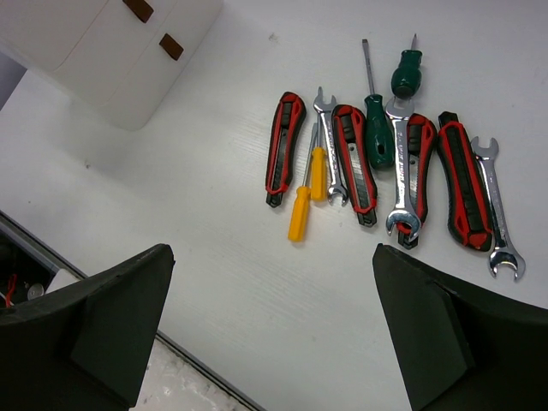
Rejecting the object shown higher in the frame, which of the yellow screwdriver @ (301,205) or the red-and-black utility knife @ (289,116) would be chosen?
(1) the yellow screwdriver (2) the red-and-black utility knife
1
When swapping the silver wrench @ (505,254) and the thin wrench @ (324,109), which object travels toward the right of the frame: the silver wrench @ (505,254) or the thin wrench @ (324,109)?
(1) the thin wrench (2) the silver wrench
1
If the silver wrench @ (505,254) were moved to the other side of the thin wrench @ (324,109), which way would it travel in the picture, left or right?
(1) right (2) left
2
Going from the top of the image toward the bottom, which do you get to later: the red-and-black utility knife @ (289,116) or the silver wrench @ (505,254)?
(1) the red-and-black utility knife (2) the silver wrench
2
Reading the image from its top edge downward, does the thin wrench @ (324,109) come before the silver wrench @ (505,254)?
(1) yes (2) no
1
